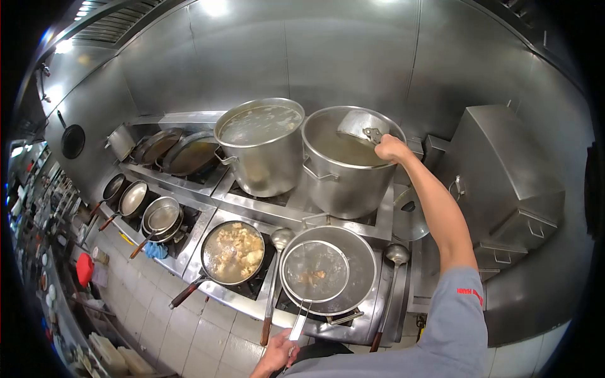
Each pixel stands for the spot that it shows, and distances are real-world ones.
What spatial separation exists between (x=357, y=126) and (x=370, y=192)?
0.250 metres

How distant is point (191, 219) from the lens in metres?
0.925

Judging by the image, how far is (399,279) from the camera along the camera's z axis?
669 mm

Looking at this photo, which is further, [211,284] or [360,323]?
[211,284]

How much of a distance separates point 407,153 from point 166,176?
1.228 metres

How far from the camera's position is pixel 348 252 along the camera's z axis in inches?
26.43

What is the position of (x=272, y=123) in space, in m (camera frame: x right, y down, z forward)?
(-0.127, -0.262, 0.722)

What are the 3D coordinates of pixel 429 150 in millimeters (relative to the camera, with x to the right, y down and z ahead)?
(591, -188, 764)

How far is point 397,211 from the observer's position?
85.4 cm

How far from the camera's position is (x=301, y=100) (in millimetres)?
862

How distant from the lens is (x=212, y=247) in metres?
0.718

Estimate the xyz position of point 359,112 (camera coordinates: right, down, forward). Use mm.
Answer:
(184, -263, 598)

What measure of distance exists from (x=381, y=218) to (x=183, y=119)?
1.342 m

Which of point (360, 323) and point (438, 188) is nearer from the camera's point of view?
point (438, 188)

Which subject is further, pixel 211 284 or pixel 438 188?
pixel 211 284

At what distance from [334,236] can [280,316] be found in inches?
15.31

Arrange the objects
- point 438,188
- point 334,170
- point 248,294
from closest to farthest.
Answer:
point 438,188, point 334,170, point 248,294

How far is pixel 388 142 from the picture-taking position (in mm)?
425

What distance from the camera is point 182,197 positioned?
98.5 centimetres

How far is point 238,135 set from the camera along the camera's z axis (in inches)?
27.07

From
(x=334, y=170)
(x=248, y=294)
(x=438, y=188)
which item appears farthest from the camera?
(x=248, y=294)

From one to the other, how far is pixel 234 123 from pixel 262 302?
74.6 centimetres

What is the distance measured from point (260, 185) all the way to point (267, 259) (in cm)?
32.1
